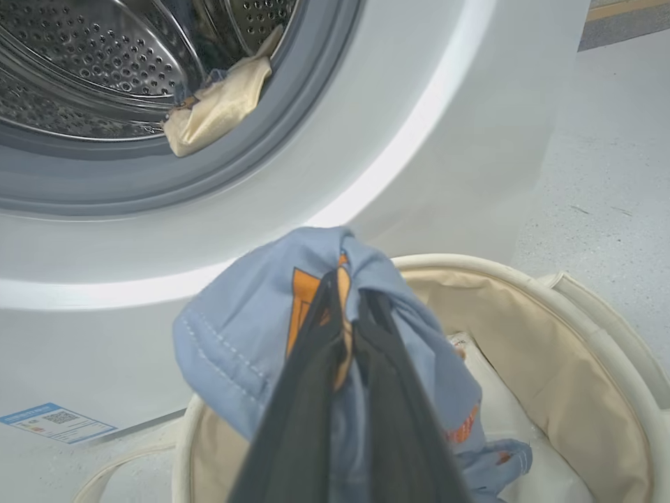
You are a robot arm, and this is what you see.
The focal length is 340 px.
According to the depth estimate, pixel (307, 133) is 26 centimeters from the camera.
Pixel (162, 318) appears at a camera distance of 32 centimeters.
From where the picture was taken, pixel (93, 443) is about 46 centimeters away.
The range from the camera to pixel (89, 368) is 35 centimeters.
